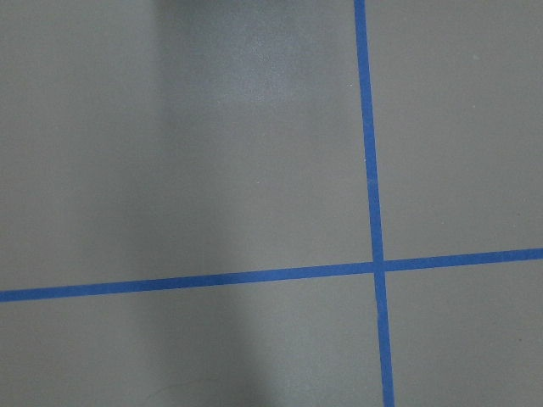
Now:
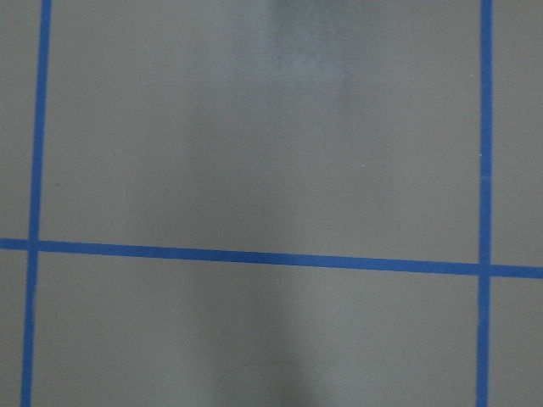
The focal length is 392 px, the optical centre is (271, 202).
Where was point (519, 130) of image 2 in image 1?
[399, 132]
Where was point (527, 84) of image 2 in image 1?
[402, 89]
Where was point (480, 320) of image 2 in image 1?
[380, 313]
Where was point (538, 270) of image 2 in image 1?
[427, 261]
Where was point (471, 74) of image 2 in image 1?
[350, 83]
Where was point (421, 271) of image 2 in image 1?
[321, 275]
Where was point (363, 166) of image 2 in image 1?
[258, 181]
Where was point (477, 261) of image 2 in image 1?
[371, 259]
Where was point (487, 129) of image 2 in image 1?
[369, 134]
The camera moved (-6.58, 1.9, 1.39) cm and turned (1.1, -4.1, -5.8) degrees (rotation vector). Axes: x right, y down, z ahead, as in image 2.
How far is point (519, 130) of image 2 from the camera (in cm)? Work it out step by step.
In image 1: (399, 132)
Lens distortion: small
Corrected for the turn = (399, 132) rotated by (-1.1, 4.1, 5.8) degrees = (437, 153)
Shift in x = 437 - 519 = -82 px
Pixels from centre = 437 - 271 = 166 px
Depth = (focal length * move right - pixels from centre * move ahead) / shift = (392 * (-6.58) - 166 * 1.39) / (-82) = (-2579.36 - 230.74) / (-82) = -2810.1 / (-82) = 34.3 cm
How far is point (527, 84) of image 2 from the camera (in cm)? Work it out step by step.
In image 1: (402, 89)
Lens distortion: small
Corrected for the turn = (402, 89) rotated by (-1.1, 4.1, 5.8) degrees = (444, 110)
Shift in x = 444 - 527 = -83 px
Pixels from centre = 444 - 271 = 173 px
Depth = (focal length * move right - pixels from centre * move ahead) / shift = (392 * (-6.58) - 173 * 1.39) / (-83) = (-2579.36 - 240.47) / (-83) = -2819.83 / (-83) = 34.0 cm
